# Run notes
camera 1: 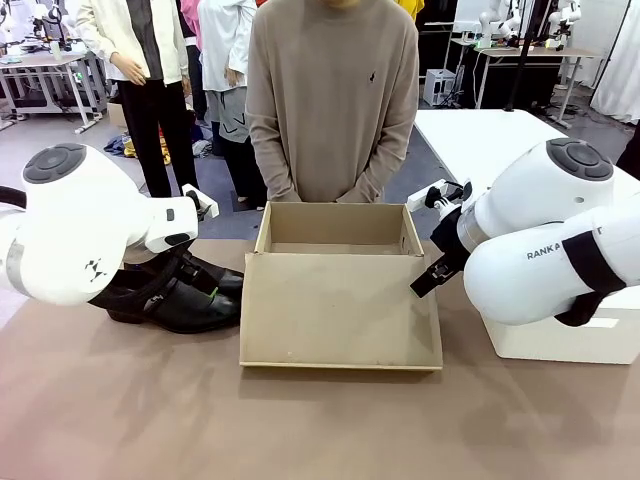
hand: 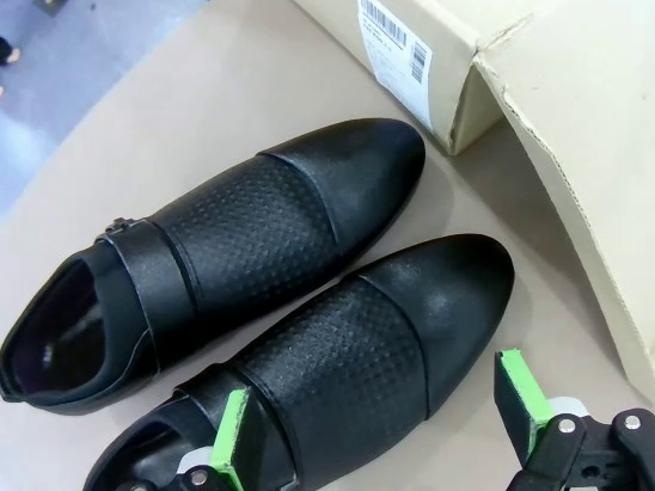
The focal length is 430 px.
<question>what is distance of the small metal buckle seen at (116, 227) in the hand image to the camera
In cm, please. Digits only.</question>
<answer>20</answer>
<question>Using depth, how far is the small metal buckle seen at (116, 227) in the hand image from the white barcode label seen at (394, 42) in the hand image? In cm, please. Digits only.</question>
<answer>16</answer>
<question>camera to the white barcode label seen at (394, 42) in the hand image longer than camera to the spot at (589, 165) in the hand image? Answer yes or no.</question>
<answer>yes</answer>
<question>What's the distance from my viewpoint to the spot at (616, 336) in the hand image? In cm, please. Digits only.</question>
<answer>19</answer>
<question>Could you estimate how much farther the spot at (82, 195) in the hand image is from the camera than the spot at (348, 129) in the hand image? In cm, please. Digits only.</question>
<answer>6</answer>
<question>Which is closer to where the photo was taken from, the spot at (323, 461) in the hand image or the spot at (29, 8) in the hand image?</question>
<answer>spot at (323, 461) in the hand image</answer>
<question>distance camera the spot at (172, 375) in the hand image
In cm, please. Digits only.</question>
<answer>26</answer>
